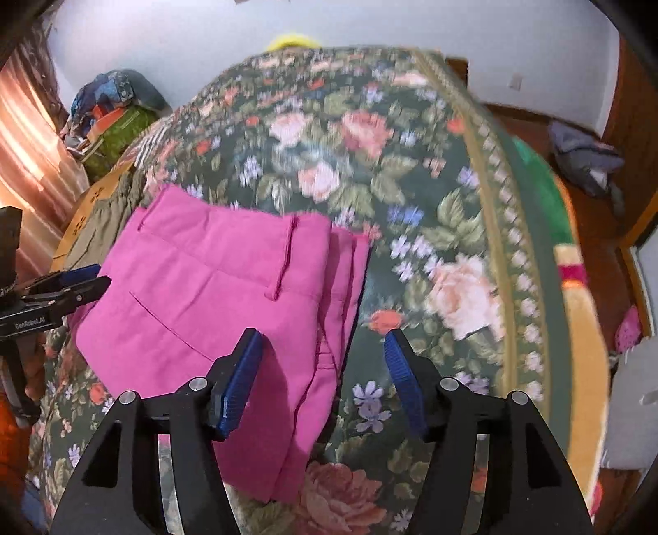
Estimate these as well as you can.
(1) Compute the depth of the spot at pixel 475,247 in camera coordinates. Answer in mm.
Solution: 154 mm
(2) What distance separates the spot at pixel 493,255 from the camera, in mm?
Solution: 148 mm
(3) How far is the spot at pixel 531,319 from where the picture was taken, in mm?
Solution: 123 mm
(4) Is the spot at pixel 192,132 further away from the camera than the spot at pixel 446,212? (Y/N)
Solution: Y
(5) depth of the spot at pixel 413,217
Answer in mm.
Solution: 172 mm
(6) From the camera, how far is the spot at pixel 385,59, in mm?
Solution: 279 mm
